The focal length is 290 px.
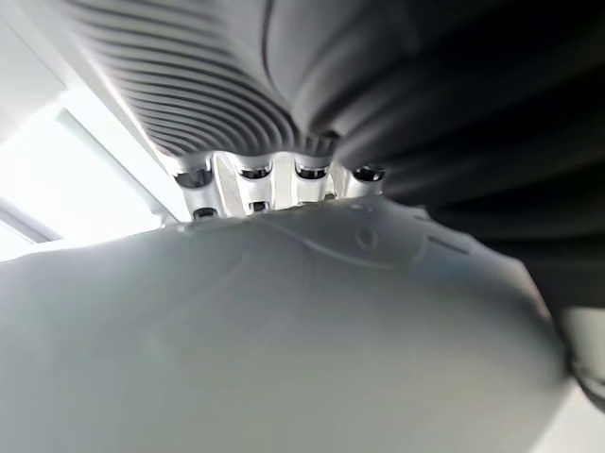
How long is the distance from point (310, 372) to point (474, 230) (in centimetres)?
4.7

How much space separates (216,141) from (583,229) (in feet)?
0.292

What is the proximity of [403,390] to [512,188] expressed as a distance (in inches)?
1.84

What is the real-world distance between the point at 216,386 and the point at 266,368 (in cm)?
1.0

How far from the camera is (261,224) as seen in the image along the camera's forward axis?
0.086m

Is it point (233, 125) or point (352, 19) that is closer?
point (352, 19)

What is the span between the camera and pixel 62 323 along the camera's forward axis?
2.47 inches

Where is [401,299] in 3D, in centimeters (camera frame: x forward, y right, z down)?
(7.5, 2.3, 1.4)

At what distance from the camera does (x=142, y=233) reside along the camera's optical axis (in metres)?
0.081

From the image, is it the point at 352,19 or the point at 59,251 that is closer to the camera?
the point at 352,19

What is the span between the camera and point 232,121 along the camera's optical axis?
7.9cm

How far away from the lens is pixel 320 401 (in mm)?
61

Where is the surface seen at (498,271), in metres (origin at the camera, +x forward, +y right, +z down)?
(0.086, 0.055, 0.008)

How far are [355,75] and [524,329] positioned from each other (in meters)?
0.076

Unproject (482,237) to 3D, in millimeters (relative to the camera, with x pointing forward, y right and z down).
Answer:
(65, 38, -1)

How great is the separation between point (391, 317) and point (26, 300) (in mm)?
82

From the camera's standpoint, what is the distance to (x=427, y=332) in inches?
2.82

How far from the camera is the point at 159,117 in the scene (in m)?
0.080

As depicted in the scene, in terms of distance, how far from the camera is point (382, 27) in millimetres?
46

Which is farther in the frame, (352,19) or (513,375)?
(513,375)

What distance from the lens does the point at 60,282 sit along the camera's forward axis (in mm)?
68
